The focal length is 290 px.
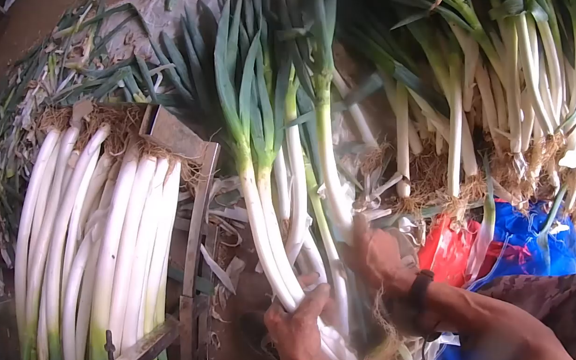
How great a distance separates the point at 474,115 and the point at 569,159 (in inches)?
9.78

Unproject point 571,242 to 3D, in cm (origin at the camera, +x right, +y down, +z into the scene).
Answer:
(86.9, 16.9, 54.8)

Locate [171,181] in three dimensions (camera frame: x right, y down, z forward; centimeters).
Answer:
(-18.8, -0.2, 43.4)

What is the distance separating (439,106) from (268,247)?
475 mm

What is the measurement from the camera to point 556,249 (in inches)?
19.68

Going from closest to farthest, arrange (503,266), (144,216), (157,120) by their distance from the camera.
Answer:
1. (157,120)
2. (144,216)
3. (503,266)

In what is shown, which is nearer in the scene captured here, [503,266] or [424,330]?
[424,330]

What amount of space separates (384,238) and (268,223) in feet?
0.600

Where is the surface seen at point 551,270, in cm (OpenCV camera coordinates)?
(64.1, 21.0, 45.7)

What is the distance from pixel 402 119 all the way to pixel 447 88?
13.0 cm

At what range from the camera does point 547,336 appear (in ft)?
0.643

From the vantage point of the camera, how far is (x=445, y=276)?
585 millimetres

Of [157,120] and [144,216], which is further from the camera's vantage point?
[144,216]

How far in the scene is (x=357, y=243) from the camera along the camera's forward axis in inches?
16.80

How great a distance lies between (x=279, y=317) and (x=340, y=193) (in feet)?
0.780

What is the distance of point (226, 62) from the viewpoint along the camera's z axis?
0.623 metres

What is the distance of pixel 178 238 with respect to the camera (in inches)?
25.67

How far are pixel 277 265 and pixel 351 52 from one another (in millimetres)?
574

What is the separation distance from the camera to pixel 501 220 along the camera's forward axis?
0.550 m

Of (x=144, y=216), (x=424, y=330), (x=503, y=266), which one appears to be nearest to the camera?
(x=144, y=216)

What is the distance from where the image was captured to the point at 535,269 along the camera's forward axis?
485 millimetres

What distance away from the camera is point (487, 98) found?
477 millimetres
